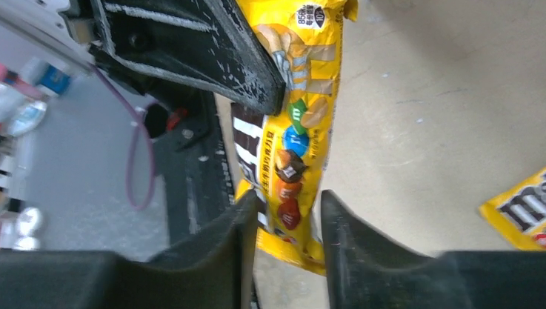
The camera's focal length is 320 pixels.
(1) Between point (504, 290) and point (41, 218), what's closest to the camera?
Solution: point (504, 290)
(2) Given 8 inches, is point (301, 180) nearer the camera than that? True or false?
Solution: True
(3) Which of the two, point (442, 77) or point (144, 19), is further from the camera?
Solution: point (442, 77)
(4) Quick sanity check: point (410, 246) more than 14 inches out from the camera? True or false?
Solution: False
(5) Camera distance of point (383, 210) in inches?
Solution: 12
